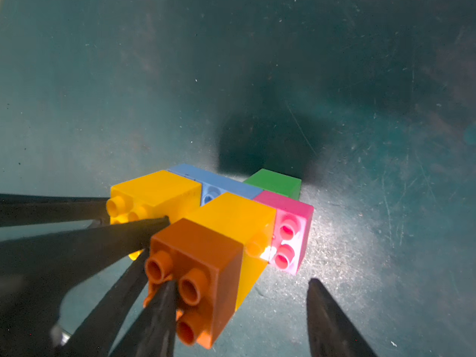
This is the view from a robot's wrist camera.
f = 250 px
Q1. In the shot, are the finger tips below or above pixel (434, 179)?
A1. The finger tips appear below pixel (434, 179) in the shot.

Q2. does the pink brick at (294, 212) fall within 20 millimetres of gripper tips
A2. No

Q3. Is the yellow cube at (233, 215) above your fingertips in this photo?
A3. Yes.

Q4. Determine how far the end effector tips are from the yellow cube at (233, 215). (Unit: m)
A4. My estimate: 0.03 metres.

